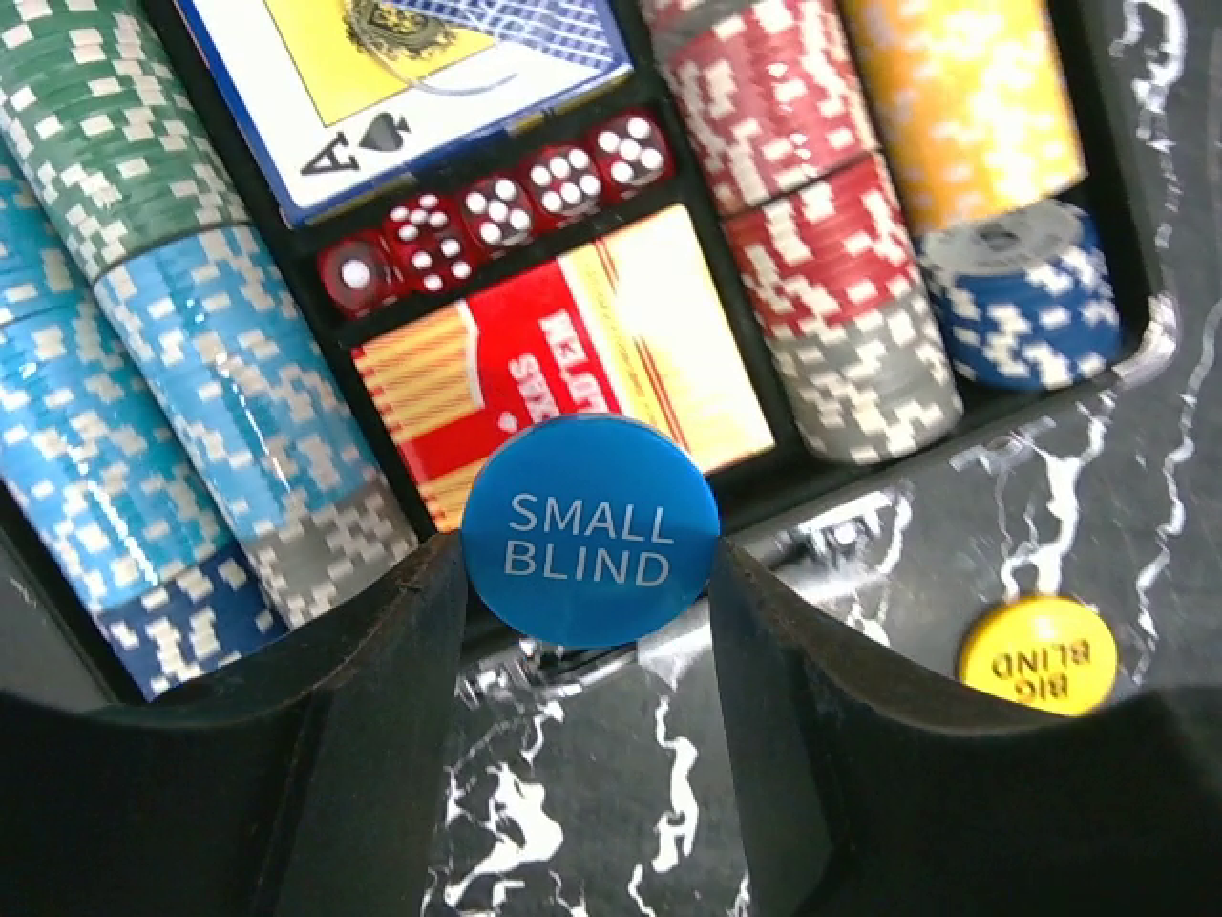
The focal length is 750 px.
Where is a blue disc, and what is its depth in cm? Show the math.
Location: (592, 526)
Edges: (561, 644), (618, 417)
Apparent span = sqrt((618 - 561)^2 + (644 - 417)^2) = 234 px
True span: about 4.7 cm
Distance from the camera = focal length * true span / apparent span = 750 * 4.7 / 234 = 15.1 cm
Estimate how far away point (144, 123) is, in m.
0.159
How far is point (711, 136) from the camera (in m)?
0.170
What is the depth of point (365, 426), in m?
0.195
